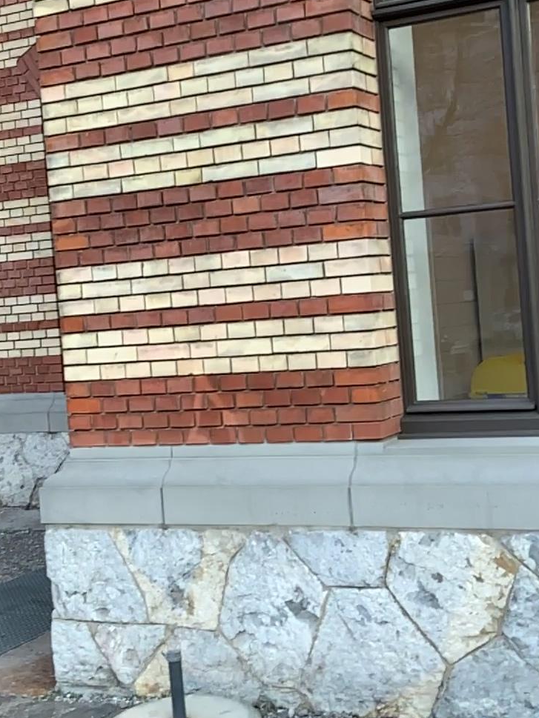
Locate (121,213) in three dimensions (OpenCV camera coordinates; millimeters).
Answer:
(-622, -612, 4905)

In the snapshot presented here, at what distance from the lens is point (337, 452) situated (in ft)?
14.7

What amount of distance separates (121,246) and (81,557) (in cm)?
132

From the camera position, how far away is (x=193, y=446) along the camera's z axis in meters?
4.82

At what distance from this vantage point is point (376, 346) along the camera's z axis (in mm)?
4528

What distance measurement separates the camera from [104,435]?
5025 millimetres

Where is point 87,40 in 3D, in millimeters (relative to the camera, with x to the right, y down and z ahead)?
(-772, -1350, 4939)

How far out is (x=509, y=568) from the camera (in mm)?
4163

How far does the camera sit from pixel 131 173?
4.86 meters

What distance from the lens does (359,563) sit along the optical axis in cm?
441

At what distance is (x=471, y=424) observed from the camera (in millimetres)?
4350

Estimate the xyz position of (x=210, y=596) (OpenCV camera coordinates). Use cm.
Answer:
(-24, 94, 474)

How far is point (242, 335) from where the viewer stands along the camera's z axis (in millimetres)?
4695
